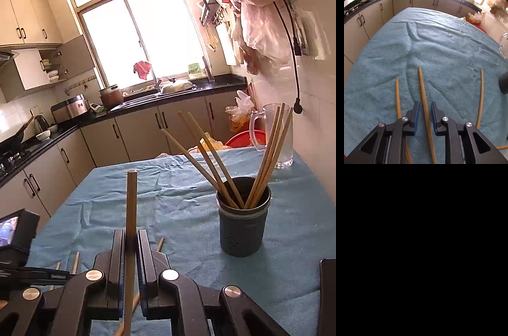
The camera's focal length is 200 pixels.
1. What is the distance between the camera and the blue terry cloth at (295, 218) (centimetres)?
Roughly 32cm.
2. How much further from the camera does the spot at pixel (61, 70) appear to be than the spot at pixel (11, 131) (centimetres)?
About 47cm further away.
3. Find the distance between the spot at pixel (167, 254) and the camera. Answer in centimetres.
The spot at pixel (167, 254) sits about 32cm away.
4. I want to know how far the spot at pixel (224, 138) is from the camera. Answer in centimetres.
Depth: 154cm.
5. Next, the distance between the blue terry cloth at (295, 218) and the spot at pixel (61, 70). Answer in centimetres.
~244cm
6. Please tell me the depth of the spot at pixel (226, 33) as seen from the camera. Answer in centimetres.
Maybe 128cm.
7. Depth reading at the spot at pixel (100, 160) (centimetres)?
Roughly 180cm.
